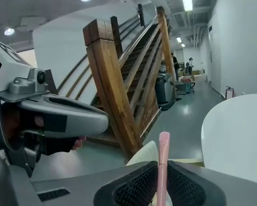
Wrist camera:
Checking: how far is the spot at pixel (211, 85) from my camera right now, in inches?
106.3 in
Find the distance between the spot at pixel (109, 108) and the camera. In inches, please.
33.1 in
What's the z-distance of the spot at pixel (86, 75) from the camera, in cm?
224.5 cm
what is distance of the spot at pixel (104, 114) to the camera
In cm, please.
13.4 cm
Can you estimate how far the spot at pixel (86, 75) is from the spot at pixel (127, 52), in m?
1.513 m
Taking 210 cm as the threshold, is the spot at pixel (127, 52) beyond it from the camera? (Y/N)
N
